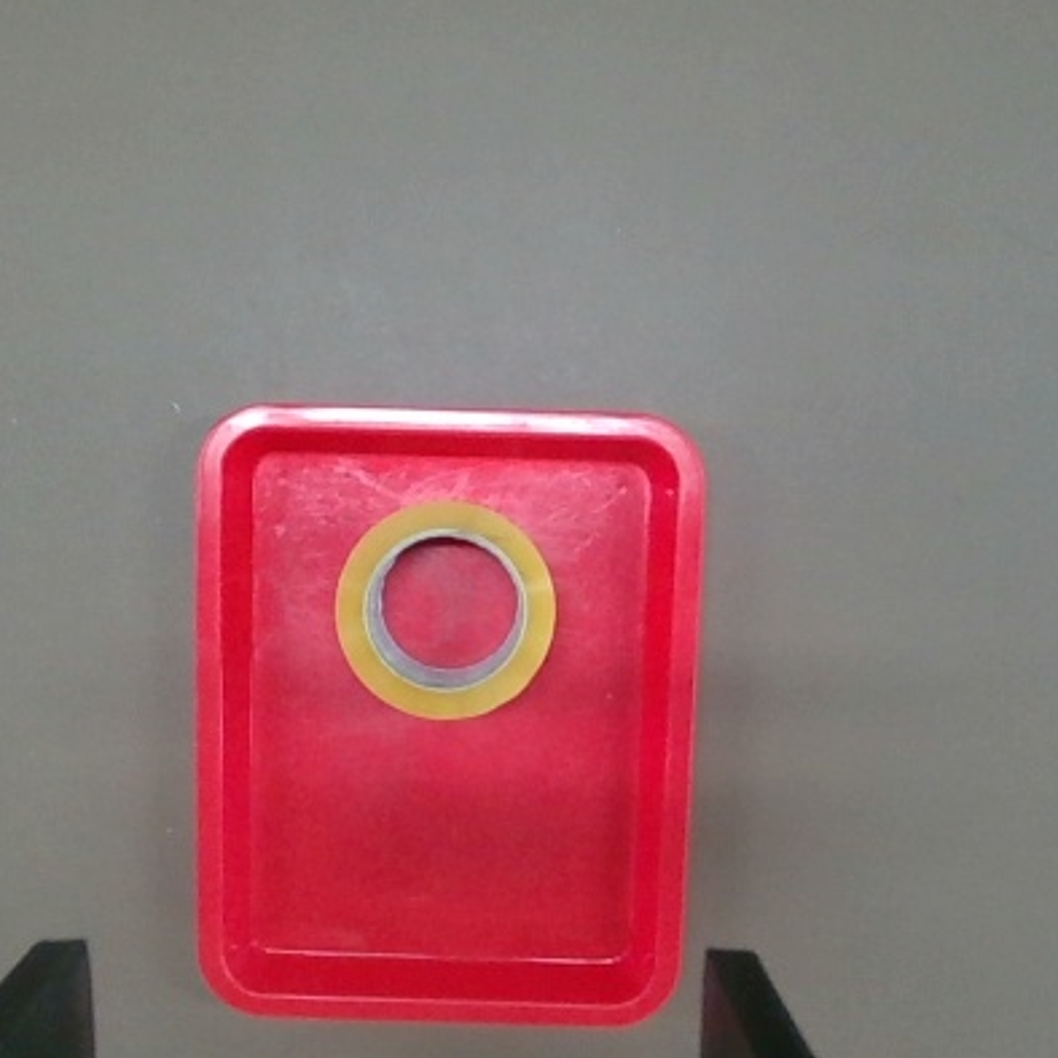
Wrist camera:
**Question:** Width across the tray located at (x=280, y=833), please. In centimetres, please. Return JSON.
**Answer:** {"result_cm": 26.7}

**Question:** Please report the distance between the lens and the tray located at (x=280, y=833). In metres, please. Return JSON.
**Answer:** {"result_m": 0.591}

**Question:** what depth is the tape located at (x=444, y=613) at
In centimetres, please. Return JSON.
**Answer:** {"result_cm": 57.8}

